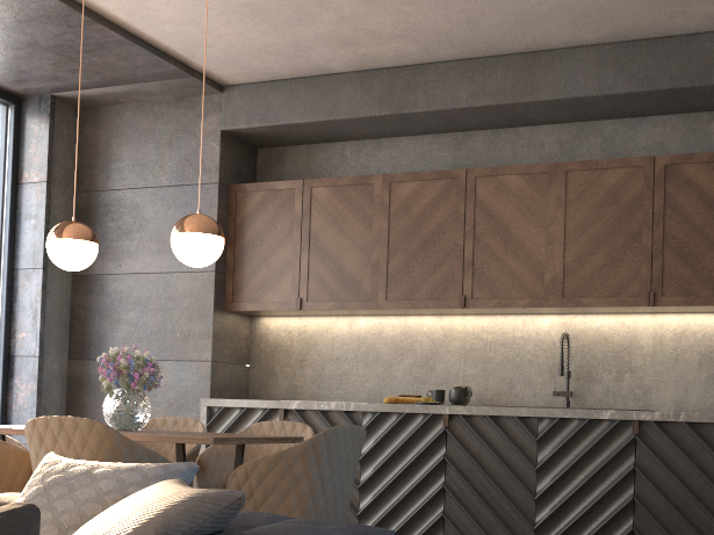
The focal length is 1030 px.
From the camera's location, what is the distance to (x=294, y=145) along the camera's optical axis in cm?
735

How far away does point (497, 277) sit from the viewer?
622cm

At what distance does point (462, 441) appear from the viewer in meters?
5.92

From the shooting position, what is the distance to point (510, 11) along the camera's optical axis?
5626 millimetres

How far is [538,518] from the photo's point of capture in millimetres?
5674

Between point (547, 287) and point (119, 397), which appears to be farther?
point (547, 287)

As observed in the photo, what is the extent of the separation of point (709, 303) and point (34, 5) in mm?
4014

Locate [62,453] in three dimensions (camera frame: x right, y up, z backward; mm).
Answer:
(-1092, -688, -3771)

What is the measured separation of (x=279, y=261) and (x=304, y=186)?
52 cm

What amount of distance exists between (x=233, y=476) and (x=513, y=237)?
2787 millimetres

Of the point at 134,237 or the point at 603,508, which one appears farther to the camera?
the point at 134,237

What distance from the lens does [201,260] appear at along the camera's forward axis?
457 cm

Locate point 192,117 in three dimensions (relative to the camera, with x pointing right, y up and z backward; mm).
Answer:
(-1117, 1004, -7145)

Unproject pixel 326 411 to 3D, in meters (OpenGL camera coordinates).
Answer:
(-0.19, -0.89, -6.32)

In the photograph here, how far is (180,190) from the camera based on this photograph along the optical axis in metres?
7.10

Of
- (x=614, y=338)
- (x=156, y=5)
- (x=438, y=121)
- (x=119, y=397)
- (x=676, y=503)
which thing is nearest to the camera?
(x=119, y=397)

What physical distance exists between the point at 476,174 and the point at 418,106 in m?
0.55

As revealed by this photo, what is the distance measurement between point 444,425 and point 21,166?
139 inches

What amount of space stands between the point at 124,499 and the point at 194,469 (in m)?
0.34

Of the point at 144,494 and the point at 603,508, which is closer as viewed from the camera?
the point at 144,494

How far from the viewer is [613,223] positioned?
598 cm

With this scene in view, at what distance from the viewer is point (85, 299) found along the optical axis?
7.31 m

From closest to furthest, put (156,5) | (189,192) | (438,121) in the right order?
(156,5), (438,121), (189,192)
